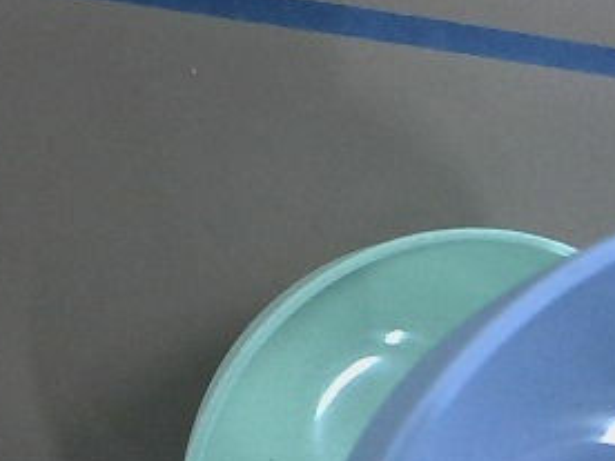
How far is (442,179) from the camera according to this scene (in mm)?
336

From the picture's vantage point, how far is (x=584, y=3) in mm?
342

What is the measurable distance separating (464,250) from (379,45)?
7.1 centimetres

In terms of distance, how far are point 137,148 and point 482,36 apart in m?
0.117

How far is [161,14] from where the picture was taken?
0.307m

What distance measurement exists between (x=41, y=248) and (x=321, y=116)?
0.095 meters

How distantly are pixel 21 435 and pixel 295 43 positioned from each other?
0.476ft

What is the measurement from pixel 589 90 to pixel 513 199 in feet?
0.145

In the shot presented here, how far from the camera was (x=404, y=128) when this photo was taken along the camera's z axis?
0.331 meters

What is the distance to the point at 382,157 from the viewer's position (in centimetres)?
33.0

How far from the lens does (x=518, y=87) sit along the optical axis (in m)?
0.339

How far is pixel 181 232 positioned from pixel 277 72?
58 millimetres

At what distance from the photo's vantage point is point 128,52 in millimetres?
306

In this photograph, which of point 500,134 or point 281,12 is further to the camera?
point 500,134

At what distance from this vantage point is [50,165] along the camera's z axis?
30.3cm

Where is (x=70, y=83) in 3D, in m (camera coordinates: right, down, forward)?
(-0.071, -0.044, 0.302)

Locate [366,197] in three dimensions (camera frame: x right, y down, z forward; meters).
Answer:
(0.018, -0.011, 0.330)

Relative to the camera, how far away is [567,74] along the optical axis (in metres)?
0.343

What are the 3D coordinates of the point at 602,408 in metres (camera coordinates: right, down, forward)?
(0.057, 0.034, 0.210)
